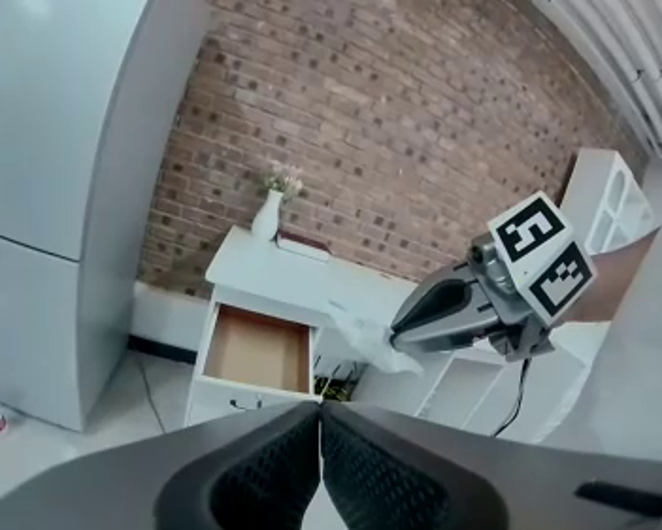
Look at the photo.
the drawer seen at column 257, row 346 distance from the point at column 434, row 225: 1.3m.
the drawer seen at column 257, row 346 range from camera: 1.0m.
the point at column 434, row 225 camera distance: 1.7m.
